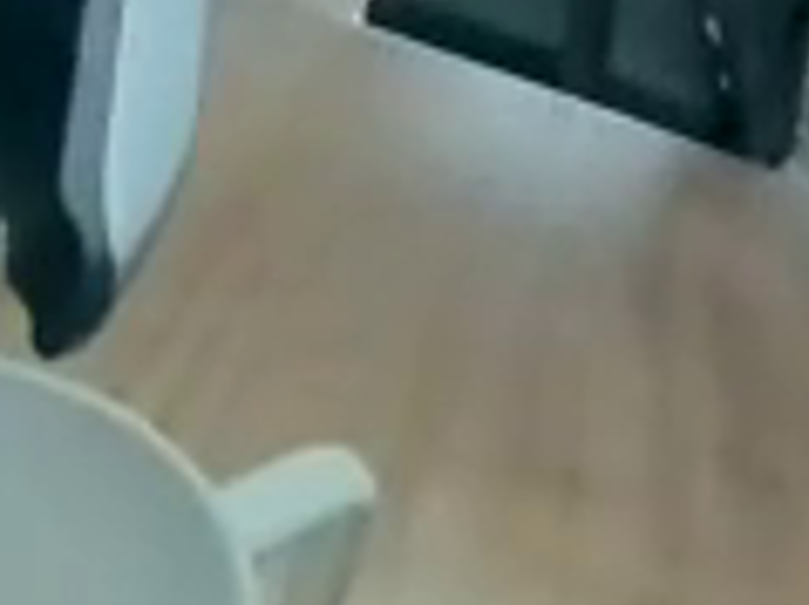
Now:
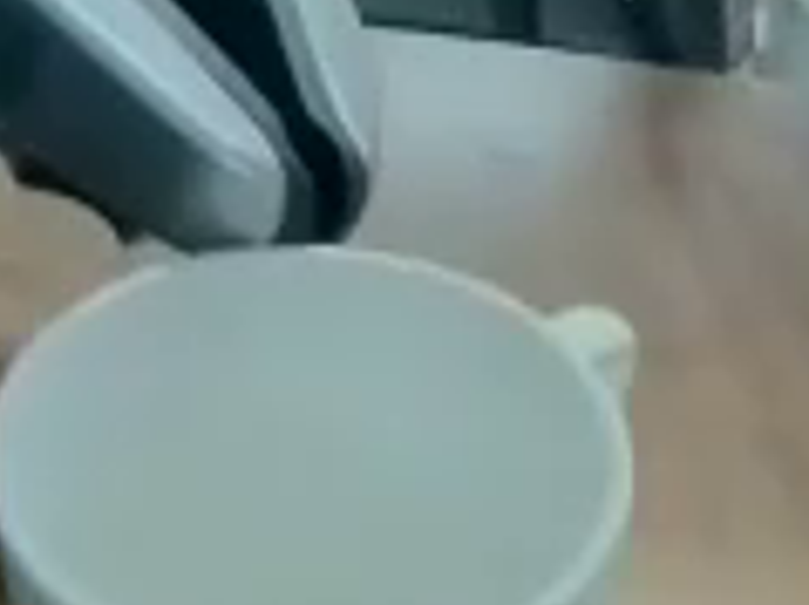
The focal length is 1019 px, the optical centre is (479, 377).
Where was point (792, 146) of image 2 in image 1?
[802, 262]
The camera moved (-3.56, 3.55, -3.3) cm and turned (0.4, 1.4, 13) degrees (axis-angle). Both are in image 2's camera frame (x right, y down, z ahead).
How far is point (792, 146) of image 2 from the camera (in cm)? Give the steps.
In image 1: (802, 262)
Lens distortion: too large to triangulate
Depth ~ 51.1 cm
